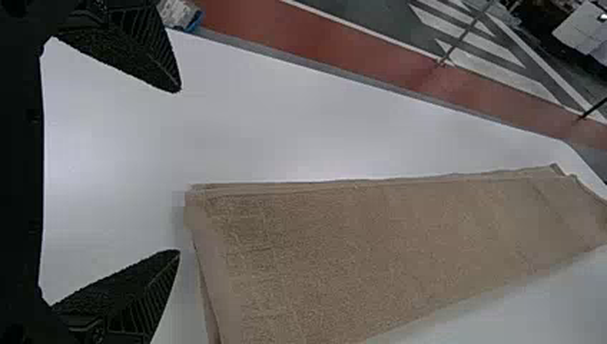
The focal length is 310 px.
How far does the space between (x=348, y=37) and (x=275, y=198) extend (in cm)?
275.3

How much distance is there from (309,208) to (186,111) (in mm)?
179

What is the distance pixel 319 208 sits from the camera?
0.328m

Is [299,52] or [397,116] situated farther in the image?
[299,52]

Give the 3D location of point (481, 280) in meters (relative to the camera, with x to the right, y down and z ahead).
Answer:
(0.212, 0.131, 0.367)

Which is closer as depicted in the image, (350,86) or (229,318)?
(229,318)

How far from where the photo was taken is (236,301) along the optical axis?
235mm

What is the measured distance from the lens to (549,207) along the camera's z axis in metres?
0.557

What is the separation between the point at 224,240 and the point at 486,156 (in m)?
0.539

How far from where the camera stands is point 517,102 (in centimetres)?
349.9

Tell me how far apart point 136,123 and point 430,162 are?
0.418 meters

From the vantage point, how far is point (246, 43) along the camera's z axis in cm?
206.7

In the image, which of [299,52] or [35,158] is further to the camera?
[299,52]

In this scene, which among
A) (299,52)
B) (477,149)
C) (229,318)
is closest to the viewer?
(229,318)

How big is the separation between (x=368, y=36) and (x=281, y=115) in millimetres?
2890

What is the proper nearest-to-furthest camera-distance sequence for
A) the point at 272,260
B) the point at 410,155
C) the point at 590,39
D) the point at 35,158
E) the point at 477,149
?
the point at 35,158 < the point at 272,260 < the point at 410,155 < the point at 477,149 < the point at 590,39

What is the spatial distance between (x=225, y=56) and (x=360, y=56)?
2361mm

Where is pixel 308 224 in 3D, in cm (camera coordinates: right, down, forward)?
(0.5, 5.3, 31.0)

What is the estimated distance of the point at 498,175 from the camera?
0.551 metres

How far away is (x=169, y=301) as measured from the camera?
0.233 m

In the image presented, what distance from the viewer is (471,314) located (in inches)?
13.38

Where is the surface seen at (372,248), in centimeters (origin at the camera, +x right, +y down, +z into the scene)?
(7.3, 8.2, 32.5)

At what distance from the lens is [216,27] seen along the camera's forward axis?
80.41 inches
